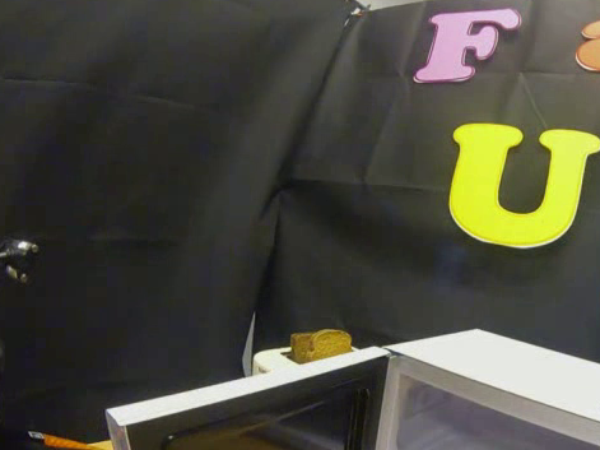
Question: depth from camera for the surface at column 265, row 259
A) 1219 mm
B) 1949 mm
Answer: A) 1219 mm

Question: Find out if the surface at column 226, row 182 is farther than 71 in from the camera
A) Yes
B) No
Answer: B) No

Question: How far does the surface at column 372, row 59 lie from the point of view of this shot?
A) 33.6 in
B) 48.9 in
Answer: B) 48.9 in

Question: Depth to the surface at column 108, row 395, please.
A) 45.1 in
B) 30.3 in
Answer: A) 45.1 in

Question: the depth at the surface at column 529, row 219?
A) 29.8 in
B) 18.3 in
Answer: A) 29.8 in

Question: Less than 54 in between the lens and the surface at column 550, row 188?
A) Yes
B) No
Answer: A) Yes

